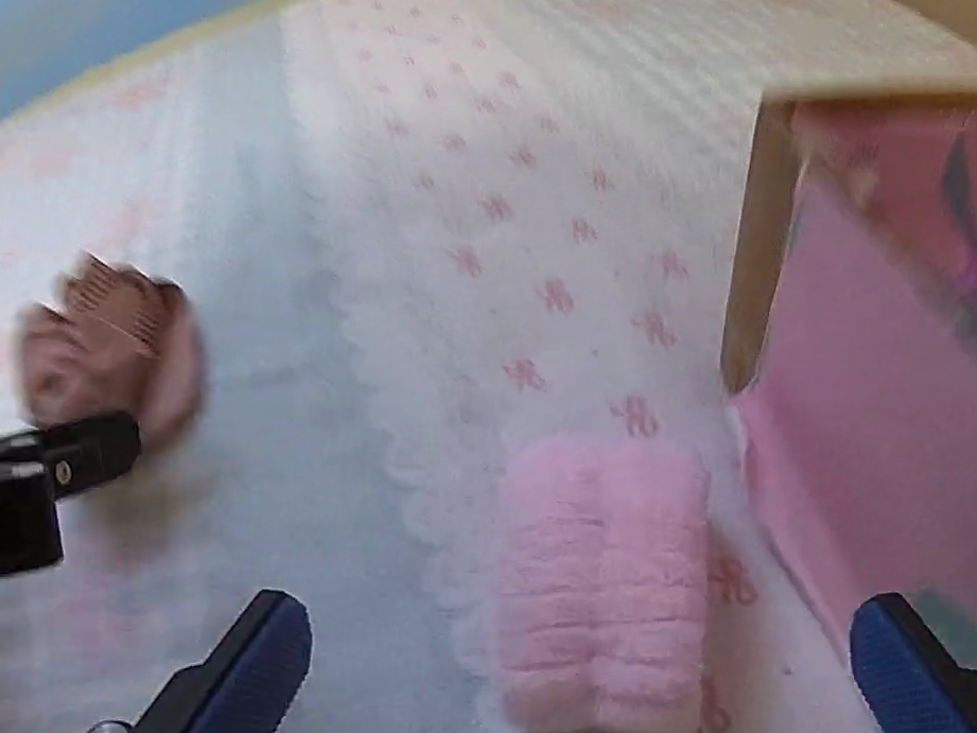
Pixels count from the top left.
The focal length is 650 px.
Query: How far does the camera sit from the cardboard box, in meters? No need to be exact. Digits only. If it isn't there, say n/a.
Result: 0.15
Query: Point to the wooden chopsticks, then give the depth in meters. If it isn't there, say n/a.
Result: n/a
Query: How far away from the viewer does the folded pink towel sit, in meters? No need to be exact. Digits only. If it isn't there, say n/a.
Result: 0.15
